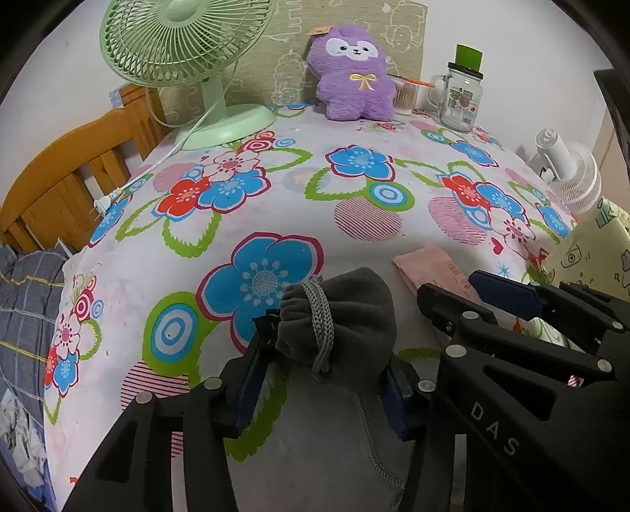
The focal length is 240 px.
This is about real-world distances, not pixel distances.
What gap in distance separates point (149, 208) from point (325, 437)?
0.844ft

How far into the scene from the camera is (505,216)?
198mm

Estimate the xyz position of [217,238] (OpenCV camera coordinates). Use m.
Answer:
(-0.077, -0.029, 0.175)

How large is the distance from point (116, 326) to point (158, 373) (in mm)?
57

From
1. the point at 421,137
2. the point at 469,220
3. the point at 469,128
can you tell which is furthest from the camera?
the point at 469,128

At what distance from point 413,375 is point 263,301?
0.312ft

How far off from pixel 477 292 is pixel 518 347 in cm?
8.8

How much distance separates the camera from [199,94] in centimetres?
34.5

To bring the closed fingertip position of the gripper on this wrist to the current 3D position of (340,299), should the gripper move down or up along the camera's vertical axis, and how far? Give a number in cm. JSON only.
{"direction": "up", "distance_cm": 2.5}

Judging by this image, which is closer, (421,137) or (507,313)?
(507,313)

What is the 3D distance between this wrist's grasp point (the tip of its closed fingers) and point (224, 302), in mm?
62

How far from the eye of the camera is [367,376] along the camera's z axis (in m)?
0.086

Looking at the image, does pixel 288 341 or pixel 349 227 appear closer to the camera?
pixel 288 341

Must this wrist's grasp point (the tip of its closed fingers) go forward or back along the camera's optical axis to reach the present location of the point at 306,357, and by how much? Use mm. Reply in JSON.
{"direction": "back", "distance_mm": 36}

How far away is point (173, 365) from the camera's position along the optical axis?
117mm

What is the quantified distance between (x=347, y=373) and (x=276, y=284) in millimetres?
80

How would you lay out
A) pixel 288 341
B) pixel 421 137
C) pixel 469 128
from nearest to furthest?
1. pixel 288 341
2. pixel 421 137
3. pixel 469 128

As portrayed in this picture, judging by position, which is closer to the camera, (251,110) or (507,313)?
(507,313)

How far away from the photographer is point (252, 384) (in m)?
0.083

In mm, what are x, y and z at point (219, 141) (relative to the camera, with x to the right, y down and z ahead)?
(-140, -190, 286)

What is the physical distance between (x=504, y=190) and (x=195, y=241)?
0.352 metres

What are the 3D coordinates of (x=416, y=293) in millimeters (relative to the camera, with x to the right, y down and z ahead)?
(61, 11, 142)

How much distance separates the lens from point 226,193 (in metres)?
0.211

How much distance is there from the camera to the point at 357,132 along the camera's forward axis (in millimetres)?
299

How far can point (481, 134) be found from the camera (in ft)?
1.220

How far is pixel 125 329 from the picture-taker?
127 mm

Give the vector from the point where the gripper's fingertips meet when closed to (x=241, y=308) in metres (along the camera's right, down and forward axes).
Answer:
(-0.045, -0.015, 0.009)
